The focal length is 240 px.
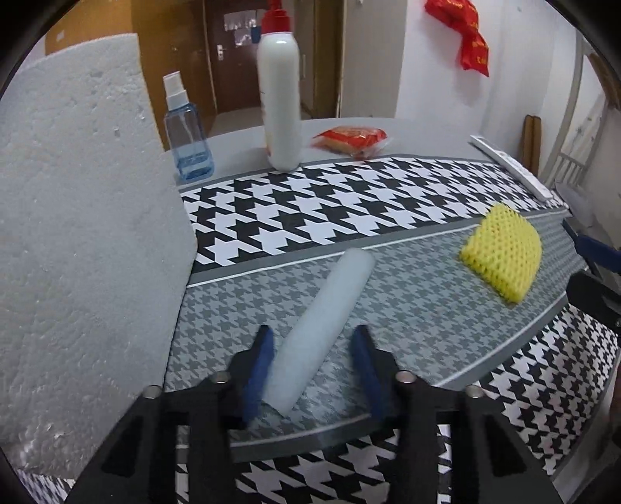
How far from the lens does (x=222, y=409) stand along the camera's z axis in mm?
65

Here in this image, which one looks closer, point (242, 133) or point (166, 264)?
point (166, 264)

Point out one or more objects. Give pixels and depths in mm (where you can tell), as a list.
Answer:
- big white foam slab [85,240]
- white foam roll [321,330]: 122 mm

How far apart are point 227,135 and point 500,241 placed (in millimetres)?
380

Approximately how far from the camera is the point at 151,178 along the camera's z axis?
0.100 metres

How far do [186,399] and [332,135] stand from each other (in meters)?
0.286

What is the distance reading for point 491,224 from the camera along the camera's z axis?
0.548ft

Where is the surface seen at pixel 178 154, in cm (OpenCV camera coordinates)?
(-14.4, -12.3, 20.6)

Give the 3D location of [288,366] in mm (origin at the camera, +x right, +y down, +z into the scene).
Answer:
(-12, 47, 110)

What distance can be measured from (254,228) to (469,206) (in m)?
0.214

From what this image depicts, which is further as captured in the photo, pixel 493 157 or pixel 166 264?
pixel 493 157

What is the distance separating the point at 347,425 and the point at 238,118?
3.338m

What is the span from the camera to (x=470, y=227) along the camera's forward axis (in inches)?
7.25

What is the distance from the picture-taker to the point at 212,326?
0.132 metres

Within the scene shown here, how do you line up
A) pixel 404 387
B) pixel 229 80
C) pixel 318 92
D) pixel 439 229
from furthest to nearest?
pixel 229 80
pixel 318 92
pixel 439 229
pixel 404 387

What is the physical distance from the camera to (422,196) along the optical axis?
21.0cm

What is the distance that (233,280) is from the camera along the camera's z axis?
0.499 ft

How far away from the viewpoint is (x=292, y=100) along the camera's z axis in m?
0.173
